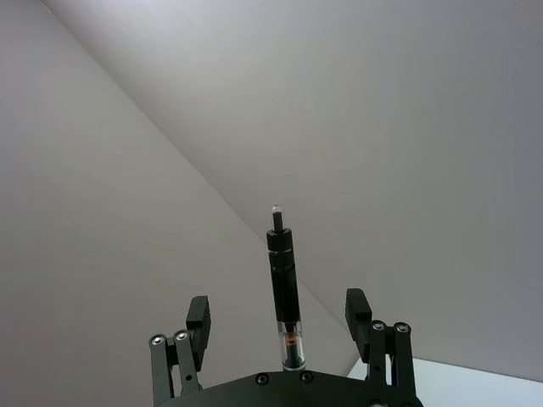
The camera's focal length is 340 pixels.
Q: what is distance of the pen seen at (282,271) to the camera
No need to be exact.
A: The pen seen at (282,271) sits about 15cm away.
Q: Work out which of point (157,94) and point (484,378) is closer to the camera.
A: Point (484,378).
Q: Which is nearer to the camera, would you say: point (471,199) or point (170,79)?
A: point (471,199)
Q: Distance of point (203,308) from camera < 39cm? Reply YES or NO.
A: YES.
